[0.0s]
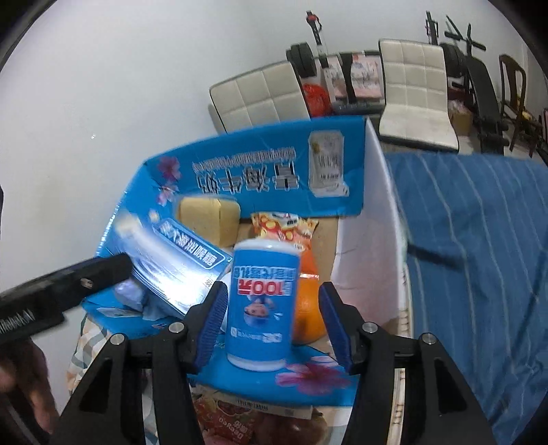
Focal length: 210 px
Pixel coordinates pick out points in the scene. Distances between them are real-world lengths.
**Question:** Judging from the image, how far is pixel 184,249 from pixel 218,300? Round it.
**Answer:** ~0.11 metres.

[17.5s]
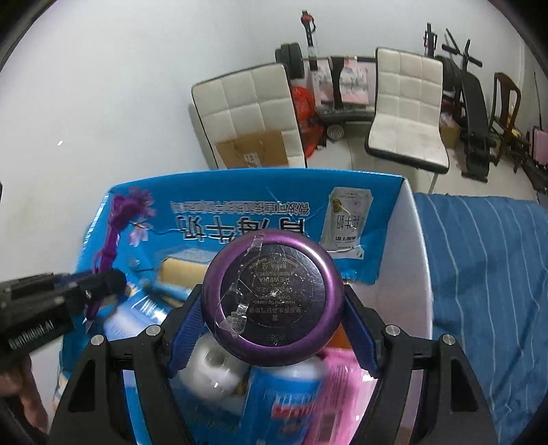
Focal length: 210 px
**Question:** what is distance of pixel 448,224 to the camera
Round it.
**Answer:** ~0.20 metres.

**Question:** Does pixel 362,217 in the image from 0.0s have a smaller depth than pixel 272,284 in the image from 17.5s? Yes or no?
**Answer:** No.

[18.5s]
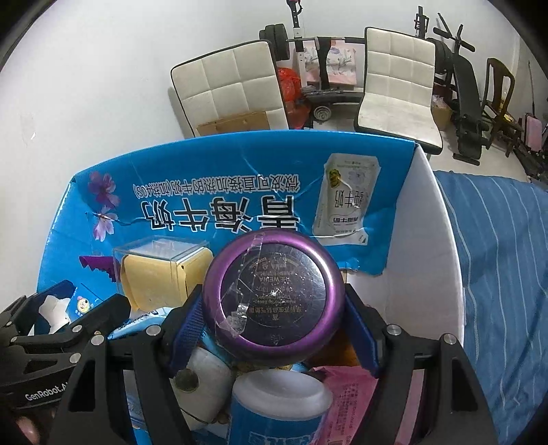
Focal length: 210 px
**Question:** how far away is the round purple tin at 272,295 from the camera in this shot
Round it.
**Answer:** ~0.10 metres.

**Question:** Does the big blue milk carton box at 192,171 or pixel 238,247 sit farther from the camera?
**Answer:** The big blue milk carton box at 192,171.

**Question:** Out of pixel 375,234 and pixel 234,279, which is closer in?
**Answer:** Pixel 234,279.

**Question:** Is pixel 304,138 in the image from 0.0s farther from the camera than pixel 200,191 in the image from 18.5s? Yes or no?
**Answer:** Yes.

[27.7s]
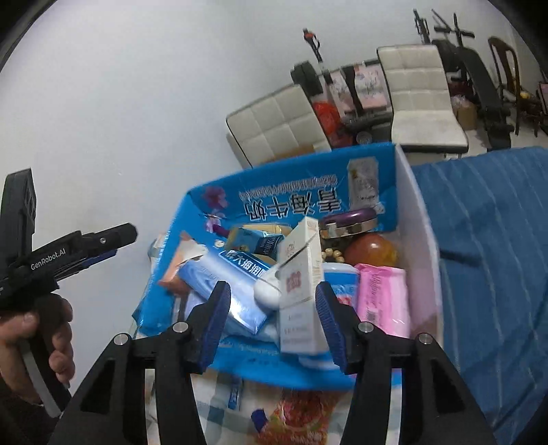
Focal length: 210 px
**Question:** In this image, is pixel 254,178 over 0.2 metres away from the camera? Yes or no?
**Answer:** Yes.

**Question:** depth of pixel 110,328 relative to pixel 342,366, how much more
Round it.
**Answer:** ~0.37 metres.

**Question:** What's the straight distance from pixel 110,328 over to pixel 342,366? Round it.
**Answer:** ~0.69 metres.

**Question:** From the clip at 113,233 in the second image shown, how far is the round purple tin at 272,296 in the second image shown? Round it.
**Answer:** ~0.23 metres.

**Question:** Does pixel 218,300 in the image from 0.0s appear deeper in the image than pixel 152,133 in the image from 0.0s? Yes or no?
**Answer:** No.

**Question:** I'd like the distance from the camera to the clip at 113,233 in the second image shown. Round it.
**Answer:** ~0.21 metres.

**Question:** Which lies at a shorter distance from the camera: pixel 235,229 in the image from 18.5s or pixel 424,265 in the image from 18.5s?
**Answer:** Pixel 424,265 in the image from 18.5s.

